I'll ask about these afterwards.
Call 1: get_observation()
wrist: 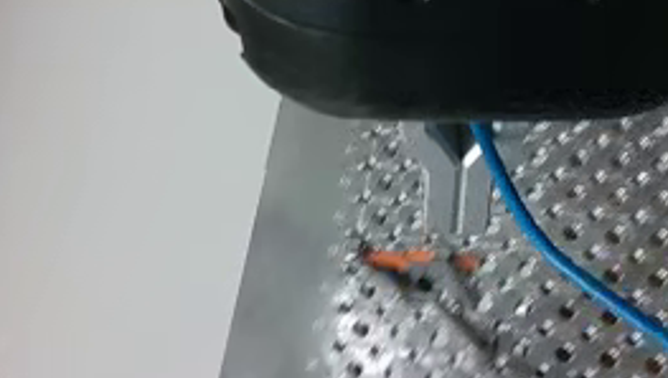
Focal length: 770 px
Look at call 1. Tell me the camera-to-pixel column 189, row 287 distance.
429 millimetres.

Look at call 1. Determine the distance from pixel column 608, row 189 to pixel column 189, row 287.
227 millimetres.

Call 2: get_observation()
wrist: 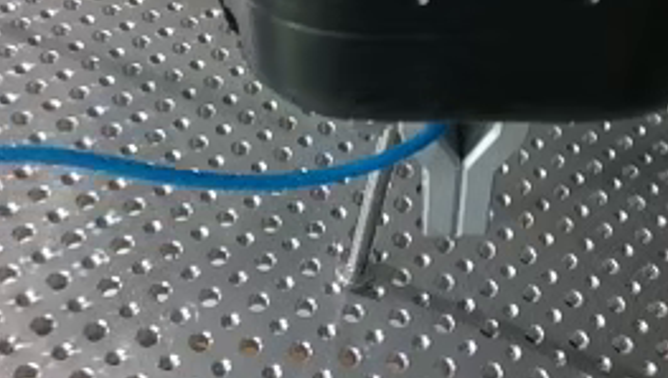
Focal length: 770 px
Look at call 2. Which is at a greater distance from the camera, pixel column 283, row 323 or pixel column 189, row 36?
Pixel column 189, row 36.

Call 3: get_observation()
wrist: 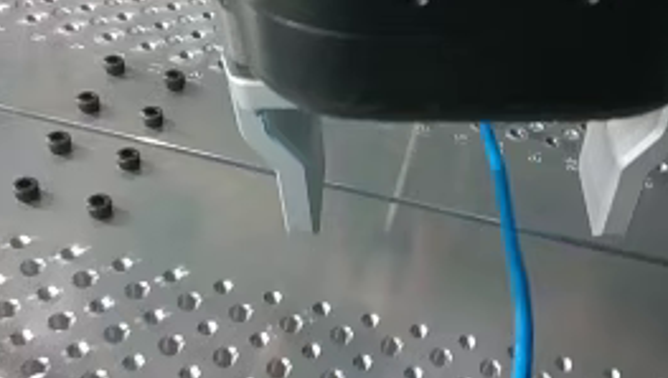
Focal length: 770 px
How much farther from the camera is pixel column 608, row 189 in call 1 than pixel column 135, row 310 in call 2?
50 millimetres.

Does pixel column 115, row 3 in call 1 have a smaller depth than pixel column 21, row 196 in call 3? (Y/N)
N.

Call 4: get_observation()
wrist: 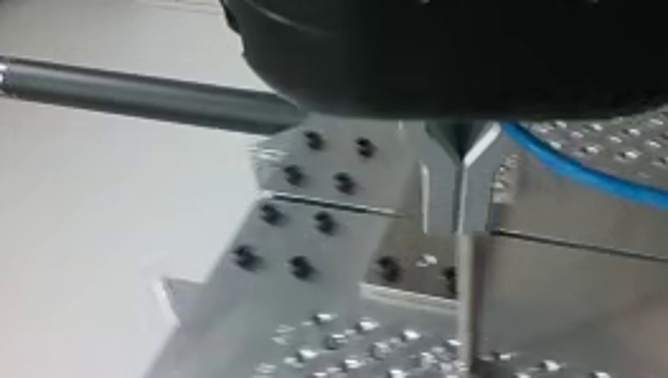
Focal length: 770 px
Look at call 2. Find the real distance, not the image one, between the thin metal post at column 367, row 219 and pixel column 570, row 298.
111 millimetres.

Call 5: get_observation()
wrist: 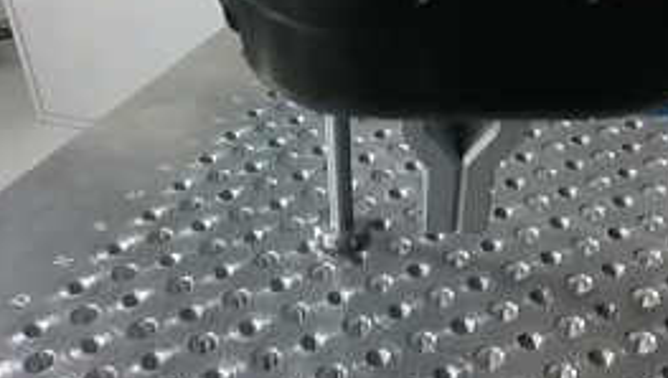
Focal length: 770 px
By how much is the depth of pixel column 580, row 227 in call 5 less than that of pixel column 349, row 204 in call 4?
132 millimetres.

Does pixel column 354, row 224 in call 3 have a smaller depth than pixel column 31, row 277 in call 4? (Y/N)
Y.

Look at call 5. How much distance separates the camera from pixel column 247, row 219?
279 millimetres.

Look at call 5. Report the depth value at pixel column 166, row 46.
1557 millimetres.

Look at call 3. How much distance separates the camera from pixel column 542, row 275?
337 millimetres.

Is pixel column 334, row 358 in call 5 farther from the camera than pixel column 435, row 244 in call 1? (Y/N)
N.

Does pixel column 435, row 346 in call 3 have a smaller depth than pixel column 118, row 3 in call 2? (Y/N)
Y.

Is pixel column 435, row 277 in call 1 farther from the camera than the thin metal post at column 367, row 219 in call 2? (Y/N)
Y.

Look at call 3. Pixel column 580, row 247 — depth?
353 millimetres.

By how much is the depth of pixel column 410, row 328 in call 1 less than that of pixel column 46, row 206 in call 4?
1142 millimetres.

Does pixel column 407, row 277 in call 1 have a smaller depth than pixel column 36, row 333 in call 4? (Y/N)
Y.

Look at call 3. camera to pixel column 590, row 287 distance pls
336 millimetres.

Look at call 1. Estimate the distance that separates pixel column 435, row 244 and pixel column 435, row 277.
17 millimetres.

